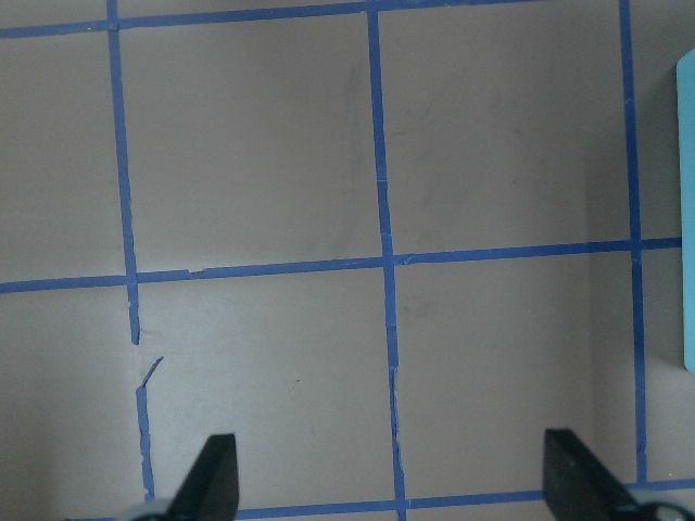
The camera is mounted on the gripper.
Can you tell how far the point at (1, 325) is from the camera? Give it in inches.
Around 19.2 inches.
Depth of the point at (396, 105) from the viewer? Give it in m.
Around 0.476 meters.
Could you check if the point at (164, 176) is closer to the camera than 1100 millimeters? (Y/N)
Y.
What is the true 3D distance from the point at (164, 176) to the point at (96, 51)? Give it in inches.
Around 5.2 inches.
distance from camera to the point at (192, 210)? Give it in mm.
Around 482 millimeters.
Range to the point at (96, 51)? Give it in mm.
Around 474 millimeters.
